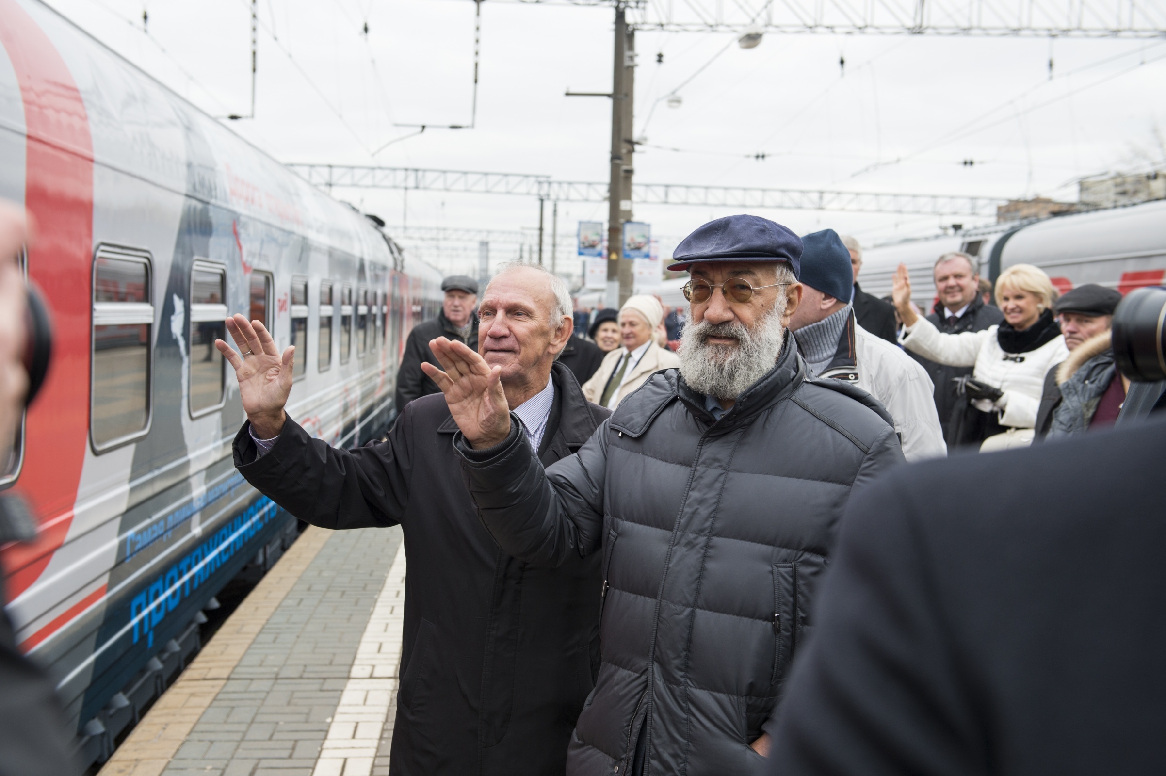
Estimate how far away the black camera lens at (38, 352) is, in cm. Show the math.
Opposite edges: (34, 284), (29, 406)
Real size ≈ 8.7 cm
Apparent size = √((34 − 29)² + (406 − 284)²) = 122 px
Focal length ≈ 930 px
Depth = focal length × real size / apparent size = 930 × 8.7 / 122 = 66.3 cm
